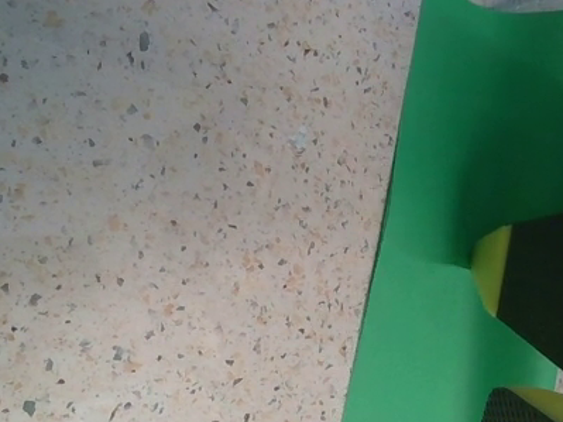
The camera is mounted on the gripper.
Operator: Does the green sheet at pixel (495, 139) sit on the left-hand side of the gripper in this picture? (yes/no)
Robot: no
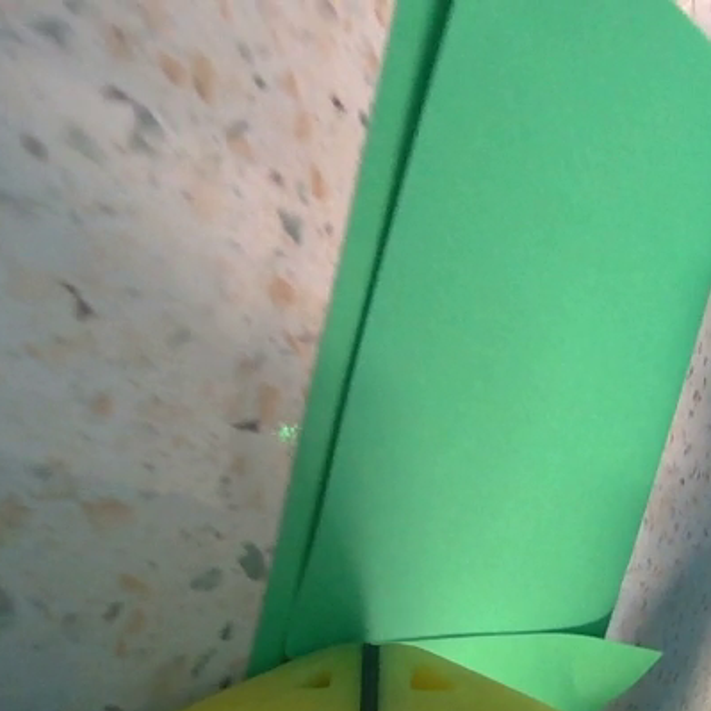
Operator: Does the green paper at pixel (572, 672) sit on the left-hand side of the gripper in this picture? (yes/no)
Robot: no
